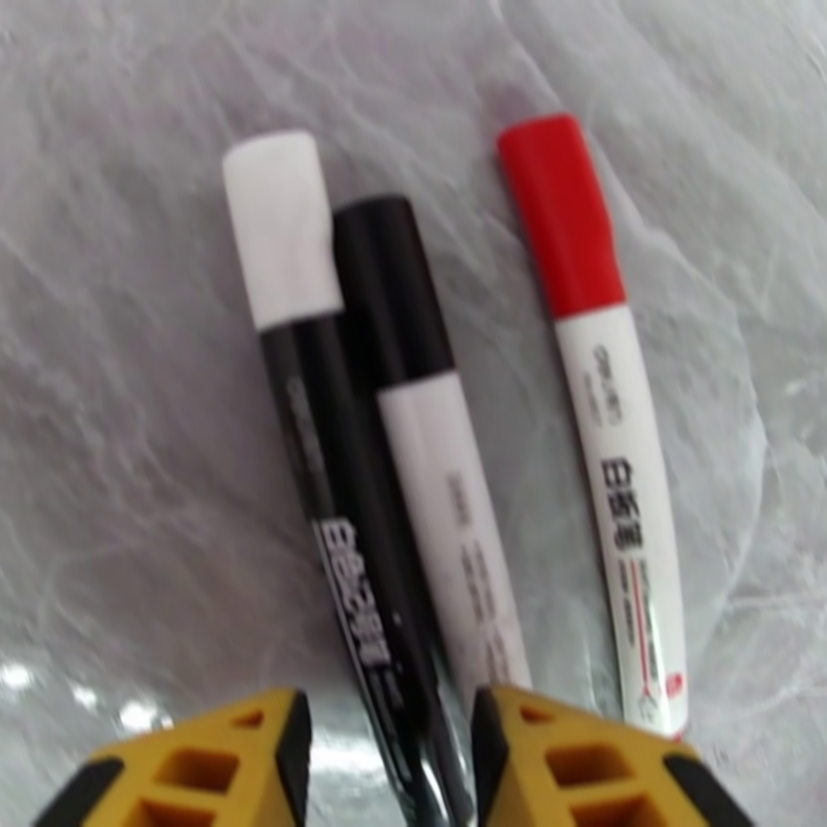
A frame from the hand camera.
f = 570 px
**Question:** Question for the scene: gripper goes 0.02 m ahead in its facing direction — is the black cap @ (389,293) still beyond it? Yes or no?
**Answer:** Yes

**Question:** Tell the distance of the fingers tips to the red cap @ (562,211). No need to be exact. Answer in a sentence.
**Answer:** The separation between the fingertips and the red cap @ (562,211) measures 0.09 m.

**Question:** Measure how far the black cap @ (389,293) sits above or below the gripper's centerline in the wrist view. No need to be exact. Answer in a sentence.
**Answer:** Relative to where the jaws point in the wrist view, the black cap @ (389,293) is 0.06 m up.

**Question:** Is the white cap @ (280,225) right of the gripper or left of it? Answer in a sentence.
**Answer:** To reach the white cap @ (280,225), the hand has to go left.

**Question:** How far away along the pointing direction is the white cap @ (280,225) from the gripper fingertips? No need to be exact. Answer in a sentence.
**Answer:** The forward offset of the white cap @ (280,225) from the gripper's fingertips along the tool axis is 0.03 m.

